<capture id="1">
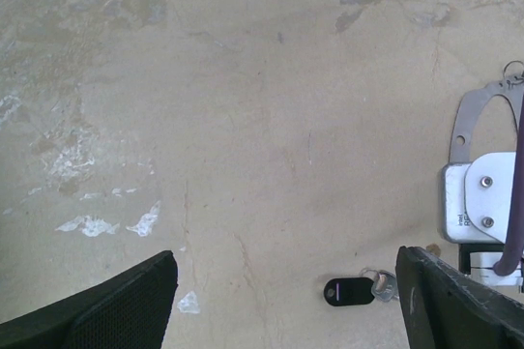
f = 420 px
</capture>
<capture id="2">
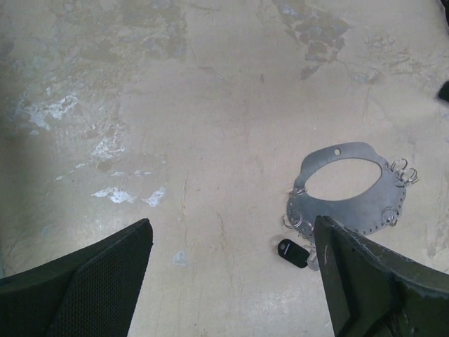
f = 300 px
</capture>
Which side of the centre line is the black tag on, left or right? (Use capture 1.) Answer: Right
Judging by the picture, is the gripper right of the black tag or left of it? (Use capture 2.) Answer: Left
